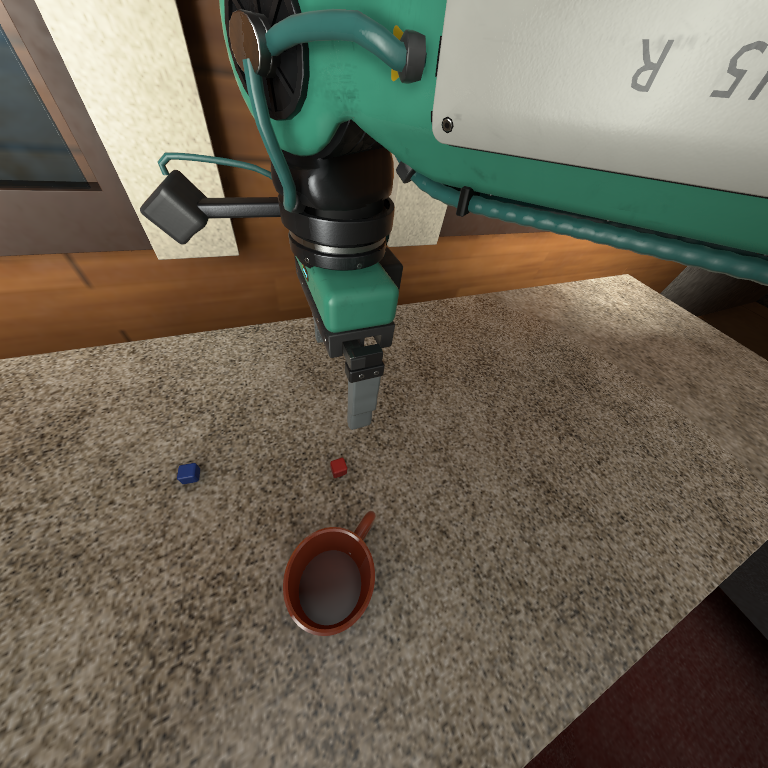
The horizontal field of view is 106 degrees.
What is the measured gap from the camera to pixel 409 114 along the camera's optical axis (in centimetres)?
9.8

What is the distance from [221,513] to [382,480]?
20.7 centimetres

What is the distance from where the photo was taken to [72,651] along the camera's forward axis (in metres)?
0.26

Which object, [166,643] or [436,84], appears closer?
[436,84]

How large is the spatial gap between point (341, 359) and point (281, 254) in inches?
19.75

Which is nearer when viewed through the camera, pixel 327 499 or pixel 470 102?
pixel 470 102

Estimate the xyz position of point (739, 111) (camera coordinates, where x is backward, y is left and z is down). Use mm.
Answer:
(-63, -78, -60)

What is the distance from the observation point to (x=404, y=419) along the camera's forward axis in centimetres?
47.9

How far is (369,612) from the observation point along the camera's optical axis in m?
0.31

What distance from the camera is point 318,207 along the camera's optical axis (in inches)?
5.69

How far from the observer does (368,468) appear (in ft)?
1.36

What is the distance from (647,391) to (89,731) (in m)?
0.94

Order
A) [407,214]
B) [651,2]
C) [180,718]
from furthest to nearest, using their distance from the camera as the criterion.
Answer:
[407,214] > [180,718] > [651,2]

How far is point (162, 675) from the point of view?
0.858ft

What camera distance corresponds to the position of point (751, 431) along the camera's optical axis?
22.82 inches

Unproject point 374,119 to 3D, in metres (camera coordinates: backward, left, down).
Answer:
(-0.106, 0.004, -0.098)

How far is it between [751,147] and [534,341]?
66.6cm

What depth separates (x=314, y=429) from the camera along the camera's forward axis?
44.3 centimetres

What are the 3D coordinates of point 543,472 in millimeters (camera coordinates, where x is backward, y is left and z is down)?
(-452, -253, 140)

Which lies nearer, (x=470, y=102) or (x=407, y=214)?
(x=470, y=102)

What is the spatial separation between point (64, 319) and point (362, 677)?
3.454ft

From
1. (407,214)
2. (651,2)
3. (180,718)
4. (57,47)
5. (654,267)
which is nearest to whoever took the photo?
(651,2)

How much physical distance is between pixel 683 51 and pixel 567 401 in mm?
589
